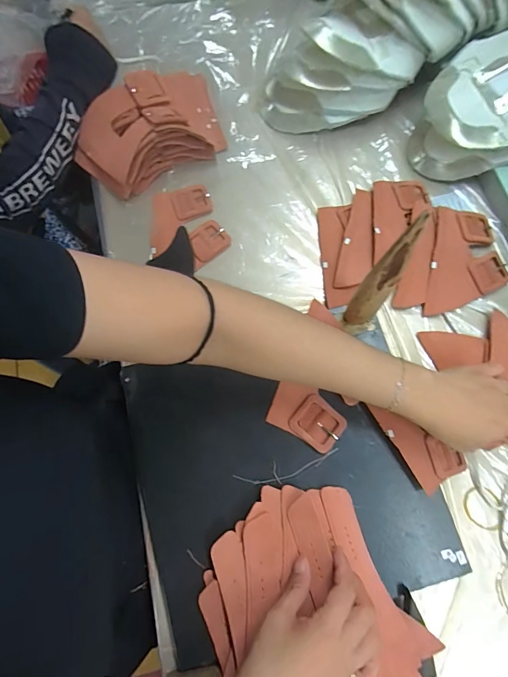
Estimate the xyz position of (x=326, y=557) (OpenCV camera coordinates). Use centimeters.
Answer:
(6.9, 20.7, 35.8)

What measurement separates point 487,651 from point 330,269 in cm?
44.1

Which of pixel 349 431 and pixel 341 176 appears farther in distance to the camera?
pixel 341 176

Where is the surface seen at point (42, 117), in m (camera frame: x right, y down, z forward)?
(-0.286, -0.301, 0.525)

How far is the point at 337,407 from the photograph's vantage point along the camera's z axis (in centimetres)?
41.5

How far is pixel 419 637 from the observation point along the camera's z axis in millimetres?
344

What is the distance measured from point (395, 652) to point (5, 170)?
69.0cm

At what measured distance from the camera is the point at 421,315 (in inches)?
18.44

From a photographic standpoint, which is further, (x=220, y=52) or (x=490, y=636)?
(x=220, y=52)

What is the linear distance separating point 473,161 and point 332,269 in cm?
24.2

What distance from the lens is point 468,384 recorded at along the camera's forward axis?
1.164 feet

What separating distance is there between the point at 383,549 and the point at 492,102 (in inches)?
21.24

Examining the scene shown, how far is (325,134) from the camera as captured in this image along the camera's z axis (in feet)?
1.795

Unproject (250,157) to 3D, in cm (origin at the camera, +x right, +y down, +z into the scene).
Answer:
(-0.4, -26.2, 54.2)

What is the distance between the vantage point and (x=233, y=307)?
0.304m

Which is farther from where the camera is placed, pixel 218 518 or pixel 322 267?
pixel 322 267

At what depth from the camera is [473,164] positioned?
0.488 meters

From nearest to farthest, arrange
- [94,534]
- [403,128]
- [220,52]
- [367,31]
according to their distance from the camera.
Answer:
[94,534]
[367,31]
[403,128]
[220,52]

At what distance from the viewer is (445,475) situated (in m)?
0.392

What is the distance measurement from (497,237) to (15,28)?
39.82 inches

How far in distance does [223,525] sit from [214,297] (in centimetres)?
23.7

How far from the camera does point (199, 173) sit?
54.1 centimetres

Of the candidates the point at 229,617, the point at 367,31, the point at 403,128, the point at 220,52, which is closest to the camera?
the point at 229,617
